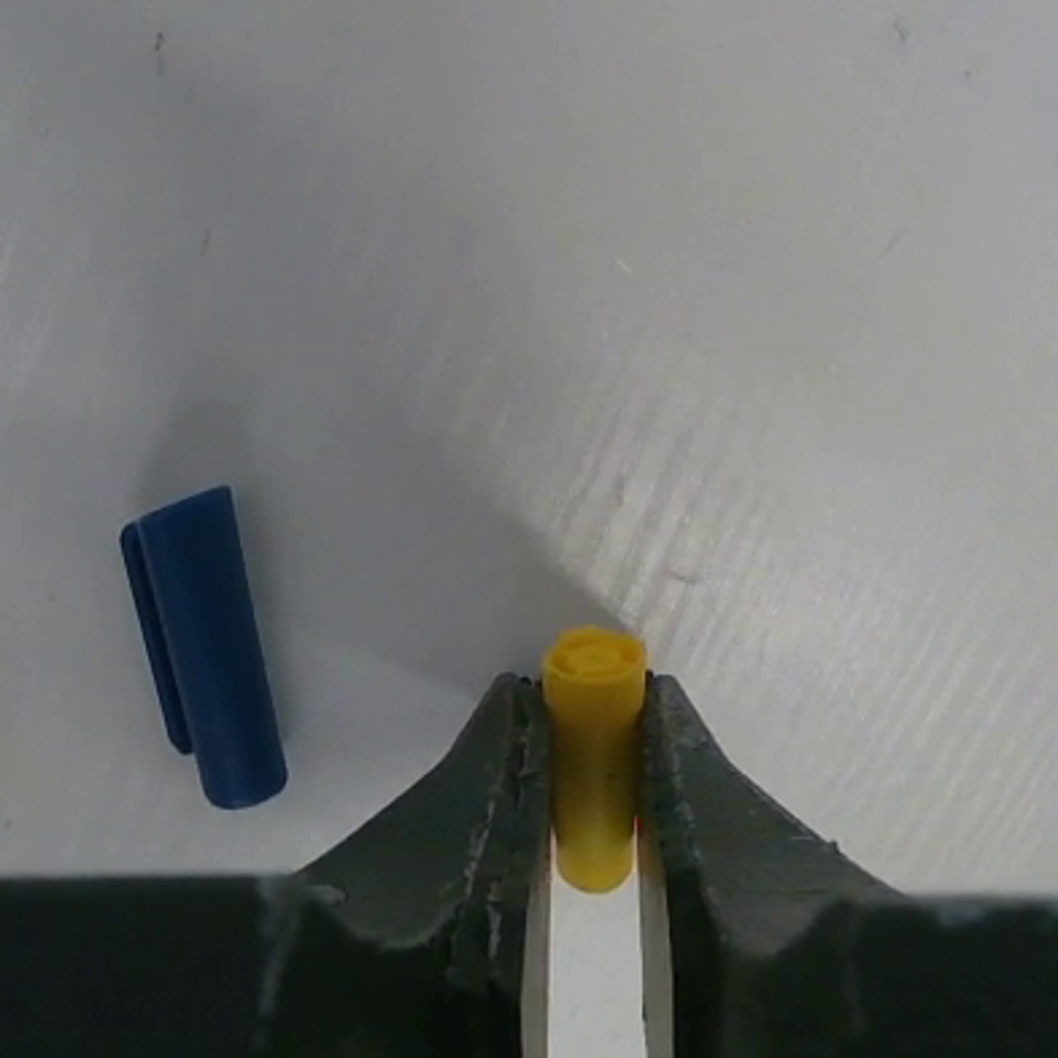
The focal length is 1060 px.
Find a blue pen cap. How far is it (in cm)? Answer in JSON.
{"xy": [182, 551], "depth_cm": 12.6}
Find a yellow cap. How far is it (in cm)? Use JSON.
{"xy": [595, 667], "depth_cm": 12.5}
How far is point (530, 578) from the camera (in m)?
0.147
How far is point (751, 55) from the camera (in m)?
0.135
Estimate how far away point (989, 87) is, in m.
0.143
